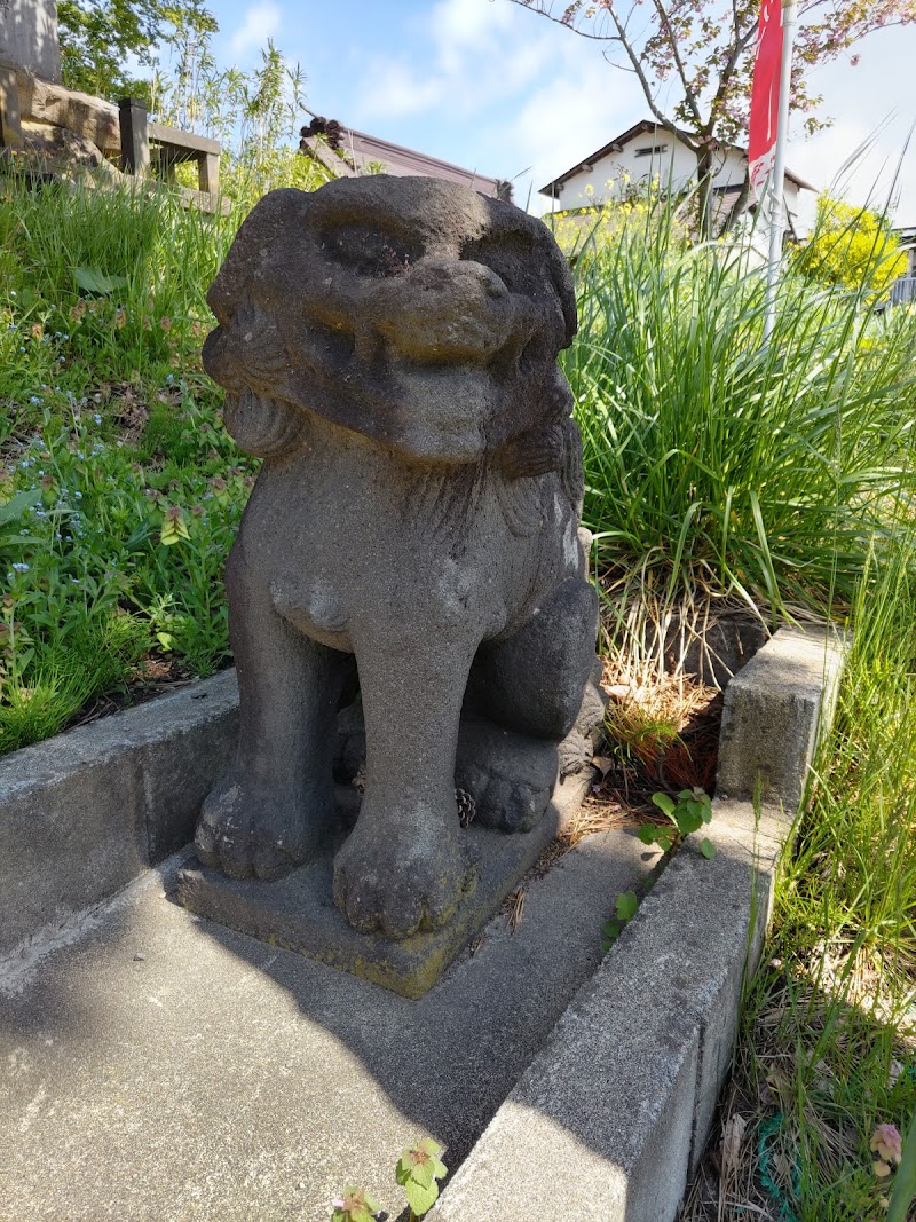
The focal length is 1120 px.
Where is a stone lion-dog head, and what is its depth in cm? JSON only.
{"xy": [395, 322], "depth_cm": 97.8}
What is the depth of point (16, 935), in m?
1.15
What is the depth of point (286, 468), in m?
1.14
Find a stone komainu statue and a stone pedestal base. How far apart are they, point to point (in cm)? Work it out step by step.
Stone komainu statue: pixel (399, 535), depth ≈ 108.8 cm
Stone pedestal base: pixel (365, 952), depth ≈ 112.5 cm
Gap in the image plane ≈ 41.9 cm
Depth gap = 112.5 − 108.8 = 3.7 cm
Total distance = √(gap in the image plane² + depth gap²) = √(41.9² + 3.7²) = 42.1 cm
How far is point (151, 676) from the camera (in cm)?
149.8
